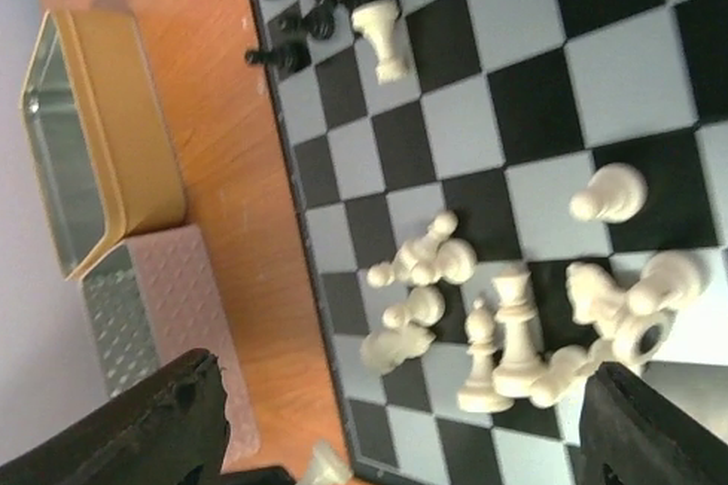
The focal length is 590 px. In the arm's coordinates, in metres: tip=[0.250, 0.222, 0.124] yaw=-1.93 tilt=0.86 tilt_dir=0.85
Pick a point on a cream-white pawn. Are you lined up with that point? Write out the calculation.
Cream-white pawn: at (672, 281)
Where the gripper would land if lowered vertically: (670, 249)
Gap right in the image ≈ 0.005 m
Gap up in the image ≈ -0.007 m
Image right, in the arm's axes = (cos(yaw), sin(yaw)) = (cos(-1.93), sin(-1.93)) = (-0.352, -0.936)
Image up, in the arm's axes = (-sin(yaw), cos(yaw)) = (0.936, -0.352)
Move = gap right × image right + gap up × image up = 0.005 × (-0.352, -0.936) + (-0.007) × (0.936, -0.352) = (-0.008, -0.002) m
Goal = tip + move = (0.250, 0.222) + (-0.008, -0.002) = (0.242, 0.220) m
Distance to move = √((-0.008)² + (-0.002)²) = 0.008 m
Lined up (within 0.02 m)? 0.008 < 0.02, so yes
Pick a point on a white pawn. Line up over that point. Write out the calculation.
White pawn: at (615, 194)
Where the gripper would land if lowered vertically: (670, 249)
Gap right in the image ≈ -0.012 m
Gap up in the image ≈ 0.015 m
Image right, in the arm's axes = (cos(yaw), sin(yaw)) = (cos(-1.93), sin(-1.93)) = (-0.352, -0.936)
Image up, in the arm's axes = (-sin(yaw), cos(yaw)) = (0.936, -0.352)
Move = gap right × image right + gap up × image up = -0.012 × (-0.352, -0.936) + 0.015 × (0.936, -0.352) = (0.018, 0.006) m
Goal = tip + move = (0.250, 0.222) + (0.018, 0.006) = (0.268, 0.228) m
Distance to move = √(0.018² + 0.006²) = 0.019 m
Lined up already (within 0.02 m)? 0.019 < 0.02, so yes
